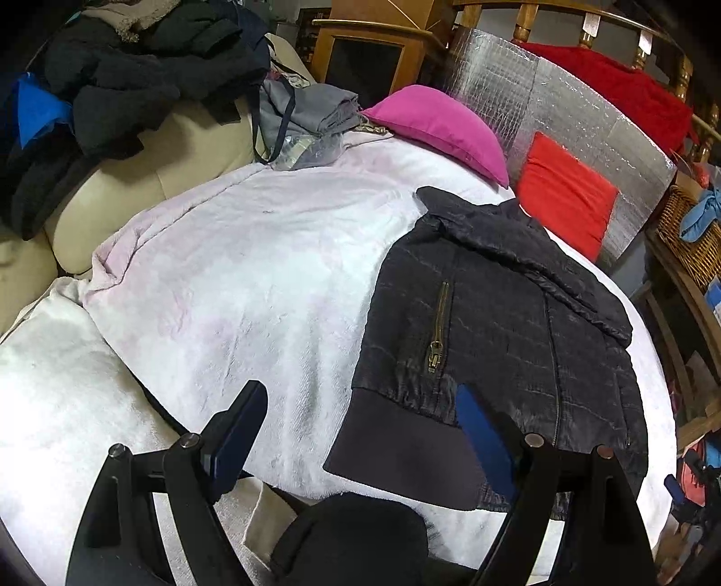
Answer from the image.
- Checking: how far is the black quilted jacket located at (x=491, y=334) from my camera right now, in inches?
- 11.2 inches, roughly.
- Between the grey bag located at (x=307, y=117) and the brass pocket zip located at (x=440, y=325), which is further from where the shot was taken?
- The grey bag is further away.
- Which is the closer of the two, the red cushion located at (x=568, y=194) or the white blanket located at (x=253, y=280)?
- The white blanket is nearer.
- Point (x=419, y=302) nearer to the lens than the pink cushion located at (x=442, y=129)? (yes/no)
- yes
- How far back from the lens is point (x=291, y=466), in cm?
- Its depth is about 20.0 centimeters.
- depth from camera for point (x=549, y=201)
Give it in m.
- Roughly 0.687 meters.
